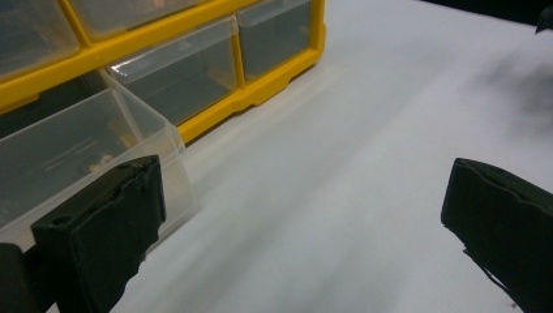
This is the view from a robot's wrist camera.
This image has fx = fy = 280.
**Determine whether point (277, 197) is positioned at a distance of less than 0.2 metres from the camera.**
No.

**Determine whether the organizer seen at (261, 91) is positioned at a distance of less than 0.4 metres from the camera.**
Yes.

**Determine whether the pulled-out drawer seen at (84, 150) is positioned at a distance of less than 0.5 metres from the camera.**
Yes.

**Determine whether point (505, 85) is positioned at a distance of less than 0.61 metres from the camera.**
Yes.

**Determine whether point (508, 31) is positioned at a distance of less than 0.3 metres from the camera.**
No.

